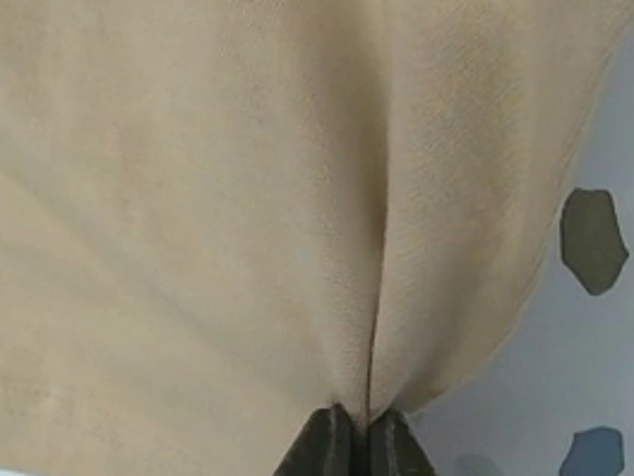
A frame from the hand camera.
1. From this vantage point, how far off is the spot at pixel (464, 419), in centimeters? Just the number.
19
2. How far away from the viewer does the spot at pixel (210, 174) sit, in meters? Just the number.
0.17
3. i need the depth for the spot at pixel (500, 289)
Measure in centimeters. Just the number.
16
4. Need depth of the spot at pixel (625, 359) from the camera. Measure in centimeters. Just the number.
18
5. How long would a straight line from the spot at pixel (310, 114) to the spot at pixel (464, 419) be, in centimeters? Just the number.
8
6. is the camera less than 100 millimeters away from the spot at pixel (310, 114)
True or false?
false
